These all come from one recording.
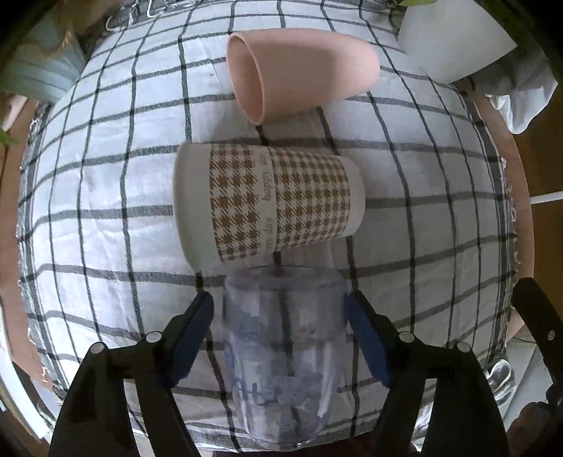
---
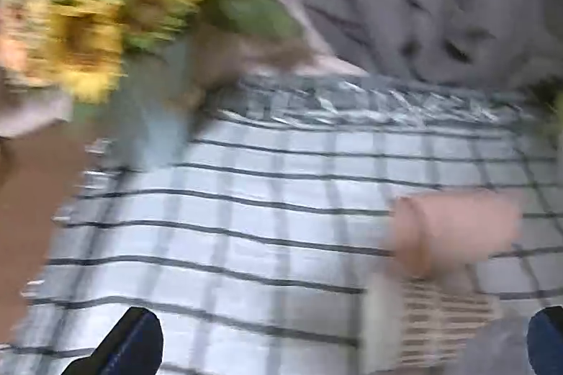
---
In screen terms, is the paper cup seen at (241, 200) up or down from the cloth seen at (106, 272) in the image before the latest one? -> up
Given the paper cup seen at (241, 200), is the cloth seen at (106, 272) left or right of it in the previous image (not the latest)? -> left
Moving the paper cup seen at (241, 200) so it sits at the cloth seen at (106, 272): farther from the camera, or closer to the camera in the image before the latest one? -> farther
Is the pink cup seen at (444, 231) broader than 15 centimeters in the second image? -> no
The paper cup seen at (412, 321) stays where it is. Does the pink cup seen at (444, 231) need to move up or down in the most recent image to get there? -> down
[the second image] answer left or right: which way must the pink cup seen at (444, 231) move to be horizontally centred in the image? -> left
